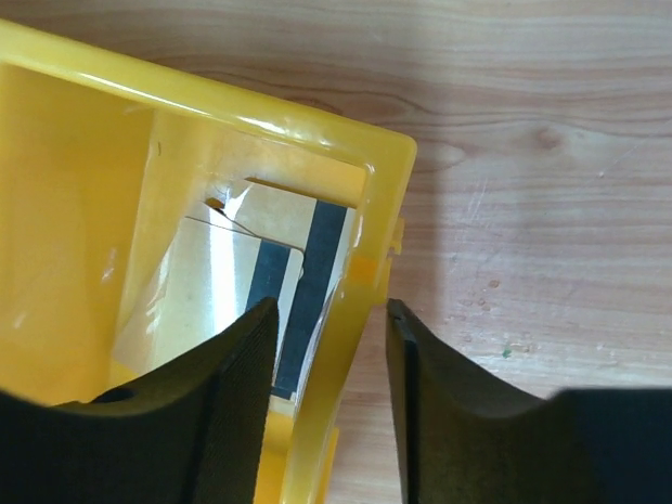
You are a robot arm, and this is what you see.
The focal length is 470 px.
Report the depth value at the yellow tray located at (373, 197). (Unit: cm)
Approximately 11.8 centimeters.
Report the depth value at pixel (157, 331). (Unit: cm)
Approximately 21.1 centimeters.
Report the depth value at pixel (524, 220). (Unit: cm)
Approximately 18.2 centimeters.
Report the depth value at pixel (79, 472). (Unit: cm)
Approximately 4.5 centimeters.
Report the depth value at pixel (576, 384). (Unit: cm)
Approximately 19.2 centimeters.
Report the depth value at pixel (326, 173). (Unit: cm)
Approximately 18.9 centimeters.
